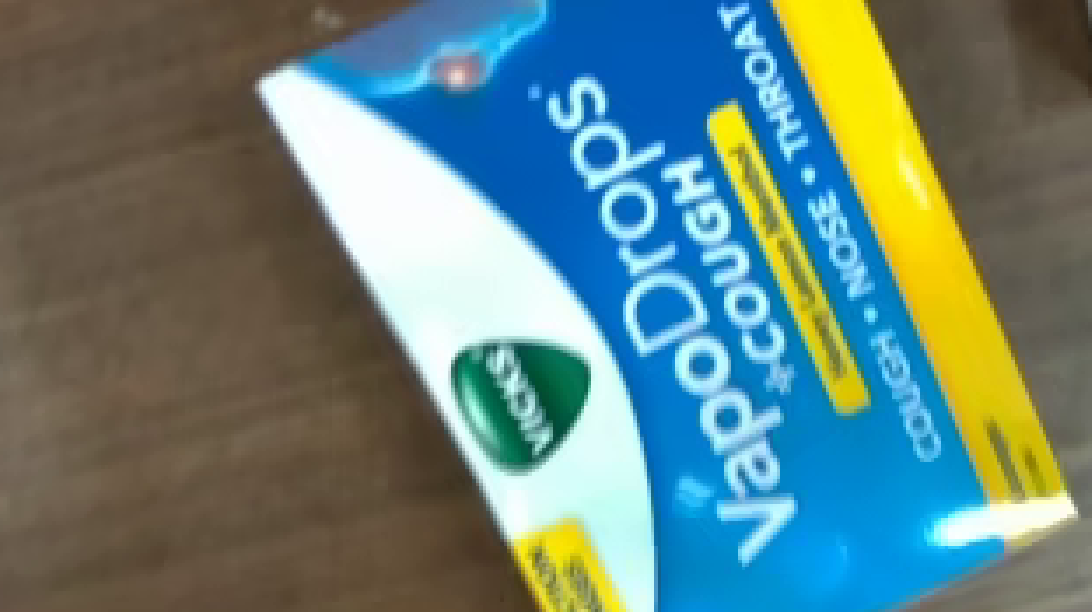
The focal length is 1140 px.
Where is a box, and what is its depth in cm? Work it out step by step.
Location: (607, 145)
Edges: (444, 412), (932, 168)
Apparent size = sqrt((932 - 444)**2 + (412 - 168)**2) = 546 px
Real size ~ 7.8 cm
Distance = focal length * real size / apparent size = 1140 * 7.8 / 546 = 16.3 cm
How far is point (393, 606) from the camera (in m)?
0.19
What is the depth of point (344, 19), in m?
0.18
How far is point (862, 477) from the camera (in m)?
0.17
